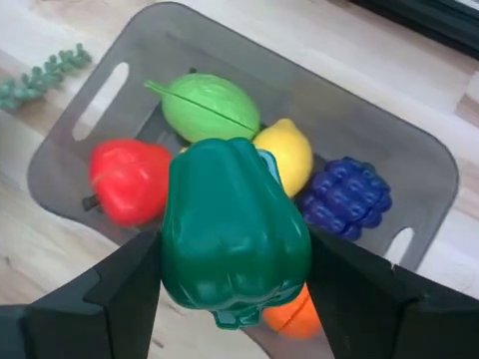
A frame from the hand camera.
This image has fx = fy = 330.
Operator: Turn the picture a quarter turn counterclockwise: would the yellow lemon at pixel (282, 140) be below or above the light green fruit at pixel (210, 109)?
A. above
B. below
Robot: A. above
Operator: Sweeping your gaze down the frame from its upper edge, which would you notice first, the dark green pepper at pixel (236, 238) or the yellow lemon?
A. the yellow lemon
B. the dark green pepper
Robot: A. the yellow lemon
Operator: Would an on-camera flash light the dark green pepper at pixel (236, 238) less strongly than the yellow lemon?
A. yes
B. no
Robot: B. no
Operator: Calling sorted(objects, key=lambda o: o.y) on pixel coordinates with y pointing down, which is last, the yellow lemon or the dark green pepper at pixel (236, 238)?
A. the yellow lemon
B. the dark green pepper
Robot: B. the dark green pepper
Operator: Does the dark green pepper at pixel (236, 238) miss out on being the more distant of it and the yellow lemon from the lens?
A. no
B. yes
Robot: B. yes
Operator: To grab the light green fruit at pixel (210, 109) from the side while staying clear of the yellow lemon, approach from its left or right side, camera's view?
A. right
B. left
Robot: B. left
